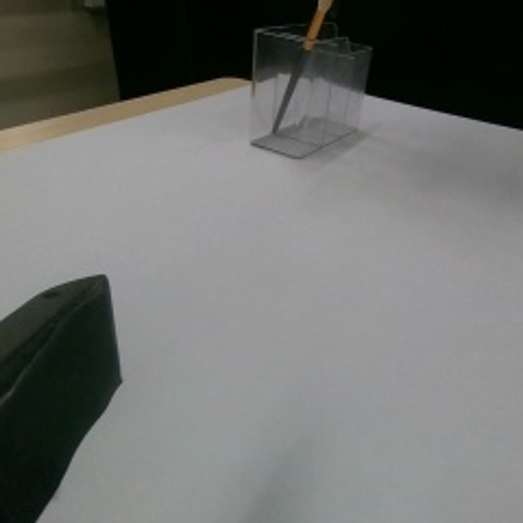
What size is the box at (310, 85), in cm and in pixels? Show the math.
Real size ≈ 9.4 cm
Opposite edges: (308, 154), (312, 45)
Size in pixels = √((312 - 308)² + (154 - 45)²) = 109 px
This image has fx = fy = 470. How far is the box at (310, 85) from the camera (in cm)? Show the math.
Distance from the camera = focal length × real size / size in pixels = 470 × 9.4 / 109 = 40.5 cm
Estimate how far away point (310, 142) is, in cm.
43.6
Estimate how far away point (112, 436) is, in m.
0.179
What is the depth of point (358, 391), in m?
0.211
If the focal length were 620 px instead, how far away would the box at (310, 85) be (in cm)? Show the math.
Distance from the camera = focal length × real size / size in pixels = 620 × 9.4 / 109 = 53.5 cm
